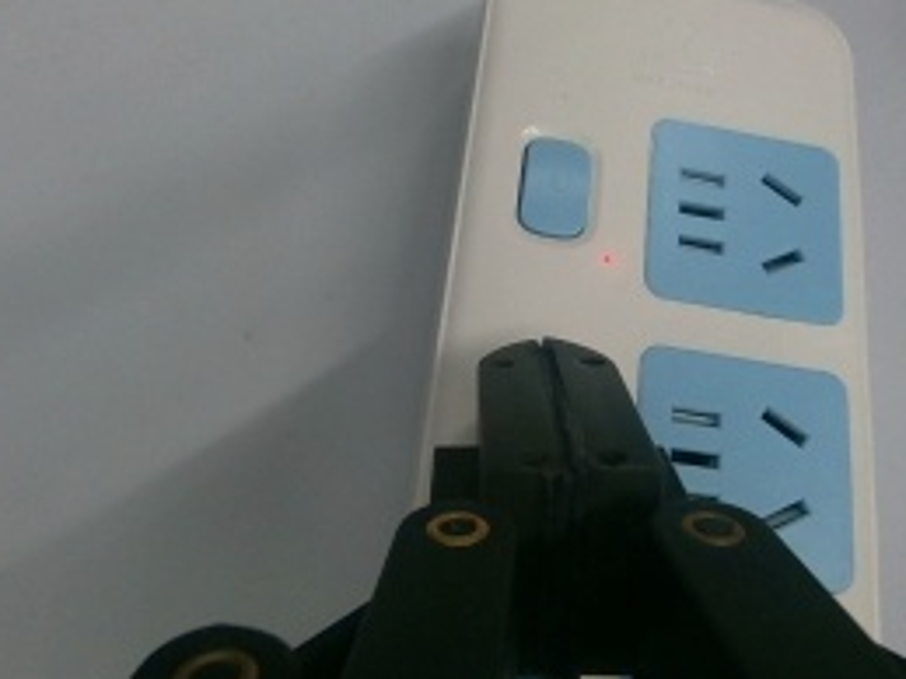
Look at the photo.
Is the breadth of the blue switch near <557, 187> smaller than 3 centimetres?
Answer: Yes.
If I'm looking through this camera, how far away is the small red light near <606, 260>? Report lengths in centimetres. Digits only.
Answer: 12.1
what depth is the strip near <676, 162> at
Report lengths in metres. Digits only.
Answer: 0.128
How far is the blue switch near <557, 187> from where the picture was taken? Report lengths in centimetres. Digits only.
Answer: 12.4
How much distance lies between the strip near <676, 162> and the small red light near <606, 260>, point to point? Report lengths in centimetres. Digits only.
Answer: 2.3
